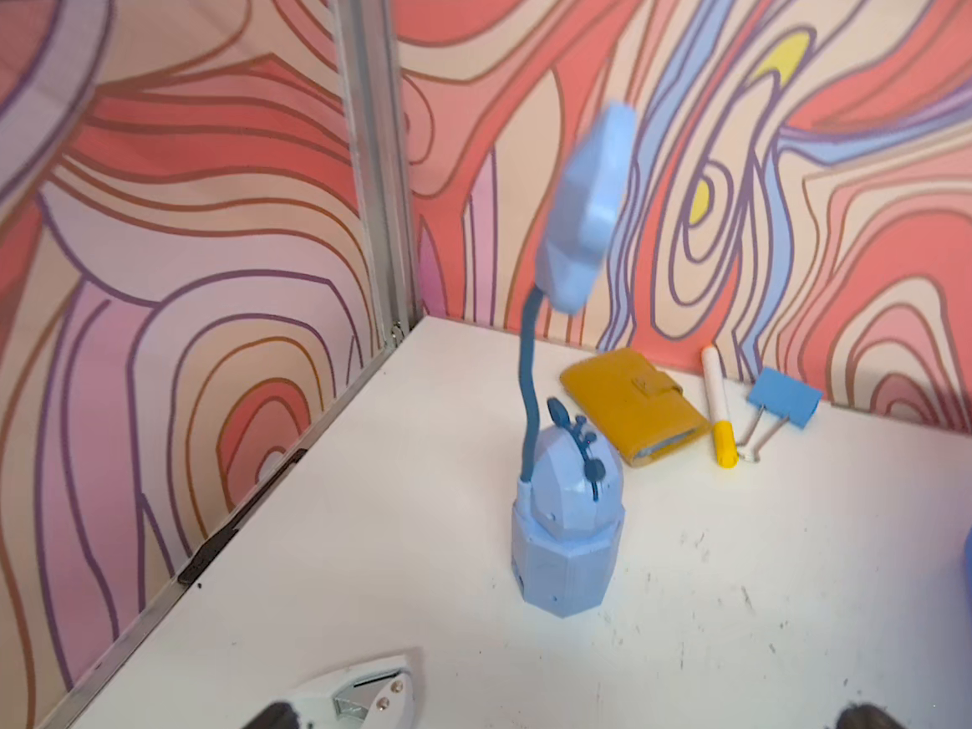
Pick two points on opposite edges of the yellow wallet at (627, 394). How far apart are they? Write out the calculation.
Actual span ≈ 10.2 cm
Endpoints: (597, 356), (673, 451)
Span in pixels = √((673 − 597)² + (451 − 356)²) = 122 px
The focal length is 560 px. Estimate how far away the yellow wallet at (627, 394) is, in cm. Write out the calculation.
Distance = focal length × actual span / span in pixels = 560 × 10.2 / 122 = 46.8 cm
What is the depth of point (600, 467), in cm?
26.1
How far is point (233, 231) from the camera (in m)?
0.36
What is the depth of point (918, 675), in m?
0.31
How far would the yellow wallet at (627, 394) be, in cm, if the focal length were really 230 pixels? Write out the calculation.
Distance = focal length × actual span / span in pixels = 230 × 10.2 / 122 = 19.2 cm
